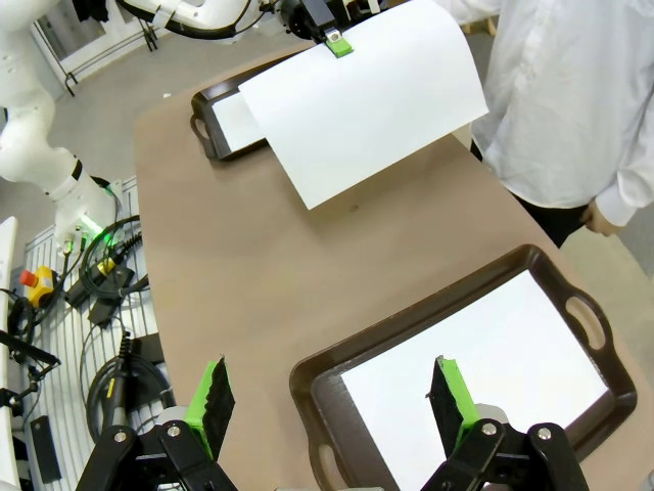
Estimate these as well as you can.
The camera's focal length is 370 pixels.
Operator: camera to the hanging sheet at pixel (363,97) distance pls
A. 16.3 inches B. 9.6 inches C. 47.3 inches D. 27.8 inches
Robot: A. 16.3 inches
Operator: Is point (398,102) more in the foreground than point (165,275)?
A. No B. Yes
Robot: B. Yes
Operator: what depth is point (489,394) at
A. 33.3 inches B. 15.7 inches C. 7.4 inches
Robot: B. 15.7 inches
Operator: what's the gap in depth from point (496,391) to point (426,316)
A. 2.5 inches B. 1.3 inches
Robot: A. 2.5 inches
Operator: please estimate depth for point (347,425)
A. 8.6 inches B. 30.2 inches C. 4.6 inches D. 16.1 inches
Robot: D. 16.1 inches
